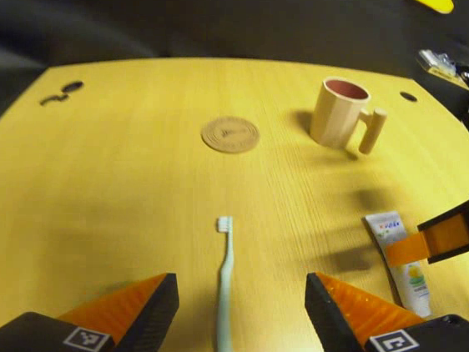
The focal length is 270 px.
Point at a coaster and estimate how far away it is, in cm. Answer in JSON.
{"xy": [229, 134], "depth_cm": 43.6}
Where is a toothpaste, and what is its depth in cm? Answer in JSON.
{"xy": [385, 222], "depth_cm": 30.3}
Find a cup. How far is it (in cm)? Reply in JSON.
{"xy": [344, 98], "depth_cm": 33.9}
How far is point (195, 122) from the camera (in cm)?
45.4
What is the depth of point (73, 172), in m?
0.334
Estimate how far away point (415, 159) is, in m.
0.435
